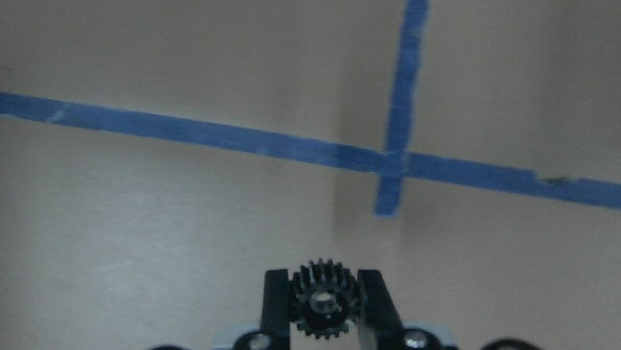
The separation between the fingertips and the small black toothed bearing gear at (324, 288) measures 1.6 centimetres.
